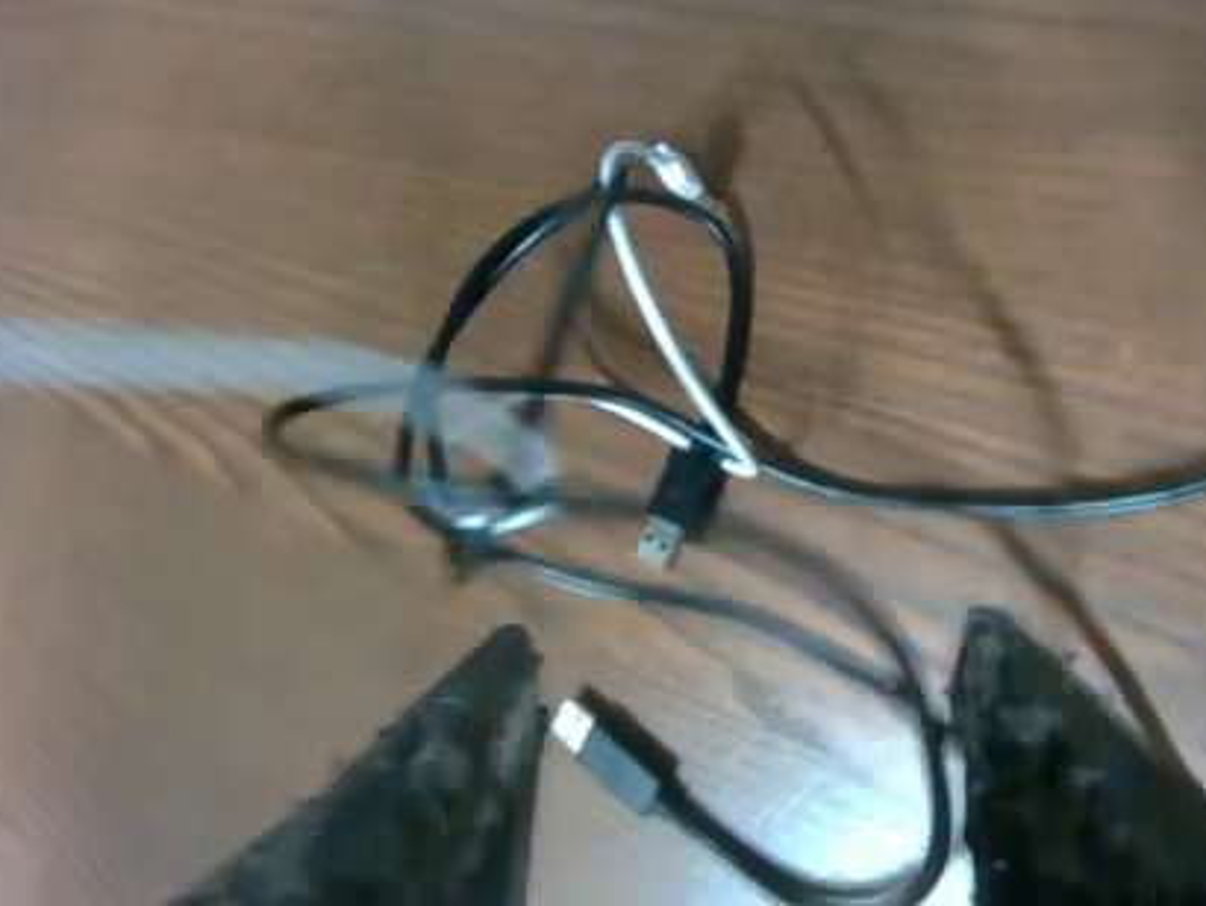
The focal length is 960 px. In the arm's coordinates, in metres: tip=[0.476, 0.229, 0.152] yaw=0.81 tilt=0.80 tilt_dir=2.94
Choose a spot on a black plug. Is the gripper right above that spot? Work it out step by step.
Black plug: pixel (689, 483)
Going straight down, the gripper lands at: (1038, 648)
Error right in the picture ≈ -0.096 m
Error up in the picture ≈ 0.044 m
Picture right, in the arm's axes = (cos(yaw), sin(yaw)) = (cos(0.81), sin(0.81)) = (0.689, 0.724)
Picture up, in the arm's axes = (-sin(yaw), cos(yaw)) = (-0.724, 0.689)
Move = error right × picture right + error up × picture up = -0.096 × (0.689, 0.724) + 0.044 × (-0.724, 0.689) = (-0.098, -0.039) m
Goal = tip + move = (0.476, 0.229) + (-0.098, -0.039) = (0.378, 0.190) m
Length of the move = √((-0.098)² + (-0.039)²) = 0.105 m
Lined up (within 0.02 m)? 0.105 ≥ 0.02, so no
